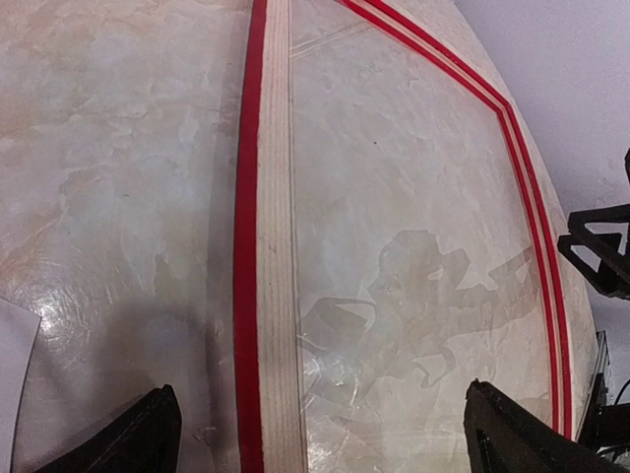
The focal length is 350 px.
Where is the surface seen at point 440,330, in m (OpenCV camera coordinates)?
(0.070, 0.053, 0.183)

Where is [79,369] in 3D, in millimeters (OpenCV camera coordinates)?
(-73, 40, 84)

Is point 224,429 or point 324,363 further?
point 324,363

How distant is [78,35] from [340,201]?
0.146 meters

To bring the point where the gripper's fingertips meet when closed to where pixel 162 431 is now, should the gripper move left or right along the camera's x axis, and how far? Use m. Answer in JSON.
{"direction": "left", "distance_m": 0.045}

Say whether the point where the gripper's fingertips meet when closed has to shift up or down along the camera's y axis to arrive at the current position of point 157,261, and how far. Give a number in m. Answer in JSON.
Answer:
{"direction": "up", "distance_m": 0.042}

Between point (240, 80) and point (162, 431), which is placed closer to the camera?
point (162, 431)

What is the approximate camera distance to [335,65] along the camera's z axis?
0.651ft

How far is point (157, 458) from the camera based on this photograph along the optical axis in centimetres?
7.9

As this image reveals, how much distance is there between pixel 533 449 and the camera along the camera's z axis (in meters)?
0.055

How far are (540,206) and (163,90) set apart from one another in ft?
1.202

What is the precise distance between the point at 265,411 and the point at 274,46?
0.151m

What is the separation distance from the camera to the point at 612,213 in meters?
0.208

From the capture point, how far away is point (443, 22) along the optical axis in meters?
0.374

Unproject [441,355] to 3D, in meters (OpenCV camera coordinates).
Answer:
(0.070, 0.066, 0.178)

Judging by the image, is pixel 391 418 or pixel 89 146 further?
pixel 391 418

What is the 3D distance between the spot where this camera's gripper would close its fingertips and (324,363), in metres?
0.041

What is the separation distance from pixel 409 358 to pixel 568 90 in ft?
1.768

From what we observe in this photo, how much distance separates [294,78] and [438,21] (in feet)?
1.032

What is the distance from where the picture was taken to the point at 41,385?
0.075m

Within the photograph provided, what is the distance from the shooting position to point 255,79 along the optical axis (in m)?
0.139

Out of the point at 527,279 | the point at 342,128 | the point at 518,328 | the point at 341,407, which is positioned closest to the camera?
the point at 341,407

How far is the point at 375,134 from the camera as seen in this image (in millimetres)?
199

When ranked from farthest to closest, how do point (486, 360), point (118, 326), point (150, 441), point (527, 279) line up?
point (527, 279) → point (486, 360) → point (118, 326) → point (150, 441)

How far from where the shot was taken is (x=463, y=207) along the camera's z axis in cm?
23.6

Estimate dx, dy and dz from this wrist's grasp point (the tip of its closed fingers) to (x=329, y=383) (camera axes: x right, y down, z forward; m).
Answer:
(0.004, 0.009, 0.039)

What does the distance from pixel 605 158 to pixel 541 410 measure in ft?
1.365
